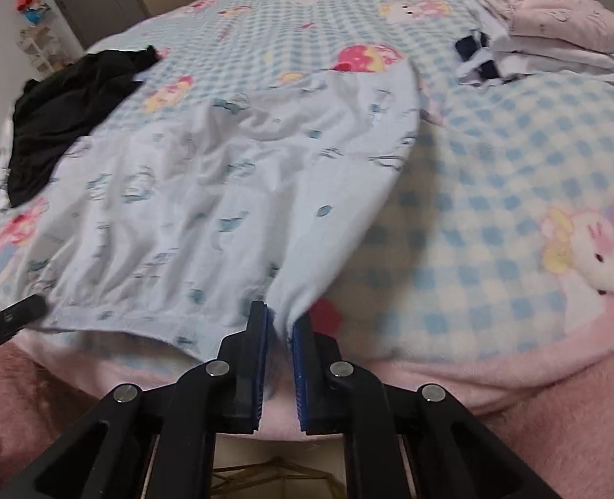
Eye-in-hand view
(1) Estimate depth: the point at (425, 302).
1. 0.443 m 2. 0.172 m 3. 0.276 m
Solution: 2.
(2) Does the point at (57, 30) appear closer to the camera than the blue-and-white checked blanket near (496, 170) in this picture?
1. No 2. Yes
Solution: 1.
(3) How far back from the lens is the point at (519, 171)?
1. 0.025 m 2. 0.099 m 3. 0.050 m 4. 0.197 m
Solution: 4.
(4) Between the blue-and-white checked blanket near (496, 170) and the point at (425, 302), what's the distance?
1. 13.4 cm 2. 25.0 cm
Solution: 1.
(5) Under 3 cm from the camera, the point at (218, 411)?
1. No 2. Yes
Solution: 1.
